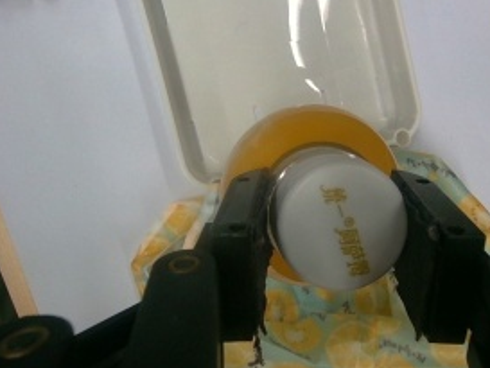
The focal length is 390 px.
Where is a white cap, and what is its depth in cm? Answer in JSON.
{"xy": [340, 216], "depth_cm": 9.0}
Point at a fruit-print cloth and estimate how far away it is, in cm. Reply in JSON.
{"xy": [341, 350], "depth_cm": 29.4}
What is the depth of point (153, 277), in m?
0.068
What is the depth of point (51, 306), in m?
0.318
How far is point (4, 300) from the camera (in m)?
0.366
